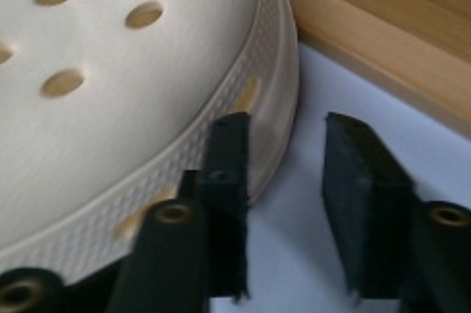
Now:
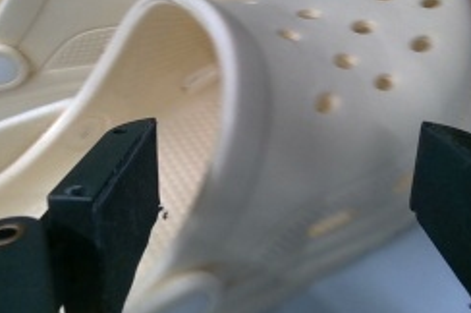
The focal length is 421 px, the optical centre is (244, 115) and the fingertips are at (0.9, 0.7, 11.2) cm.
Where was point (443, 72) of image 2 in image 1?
[163, 57]
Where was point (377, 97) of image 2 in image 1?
[38, 110]
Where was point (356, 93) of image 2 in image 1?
out of view
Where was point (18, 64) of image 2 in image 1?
out of view
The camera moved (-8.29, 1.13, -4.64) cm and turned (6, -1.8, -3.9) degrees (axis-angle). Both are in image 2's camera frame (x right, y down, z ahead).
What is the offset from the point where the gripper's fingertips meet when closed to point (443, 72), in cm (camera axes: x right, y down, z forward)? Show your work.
Match in image 1: (163, 57)
Lens distortion: small
With the camera's turn undone = (163, 57) rotated by (-6, 1.8, 3.9) degrees = (180, 97)
Parallax in x = 180 - 443 = -263 px
Pixels from centre = 180 - 244 = -64 px
Depth = (focal length × move right - pixels from centre × move ahead) / parallax = (421 × (-8.29) - (-64) × (-4.64)) / (-263) = (-3490.09 - 296.96) / (-263) = -3787.05 / (-263) = 14.4 cm
Right of the camera = (x - centre x) × depth / focal length = (443 - 244) × 14.4 / 421 = 6.8 cm
Down from the camera = (y - centre y) × depth / focal length = (72 - 115) × 14.4 / 421 = -1.5 cm
From the fingertips = (right, down, depth) - fingertips = (6.8, -1.5, 14.4) - (0.9, 0.7, 11.2) = (5.9, -2.2, 3.2) cm
Is that point where the fingertips would close? no
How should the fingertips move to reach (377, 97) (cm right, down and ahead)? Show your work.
Match in image 1: (38, 110)
Lens distortion: small
With the camera's turn undone = (38, 110) rotated by (-6, 1.8, 3.9) degrees = (53, 140)
Parallax in x = 53 - 377 = -324 px
Pixels from centre = 53 - 244 = -191 px
Depth = (focal length × move right - pixels from centre × move ahead) / parallax = (421 × (-8.29) - (-191) × (-4.64)) / (-324) = (-3490.09 - 886.24) / (-324) = -4376.33 / (-324) = 13.5 cm
Right of the camera = (x - centre x) × depth / focal length = (377 - 244) × 13.5 / 421 = 4.3 cm
Down from the camera = (y - centre y) × depth / focal length = (97 - 115) × 13.5 / 421 = -0.6 cm
From the fingertips = (right, down, depth) - fingertips = (4.3, -0.6, 13.5) - (0.9, 0.7, 11.2) = (3.4, -1.3, 2.3) cm
Is that point where the fingertips would close? no
